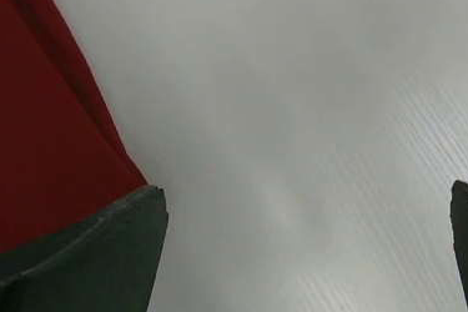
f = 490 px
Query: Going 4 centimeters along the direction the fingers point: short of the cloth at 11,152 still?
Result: Yes.
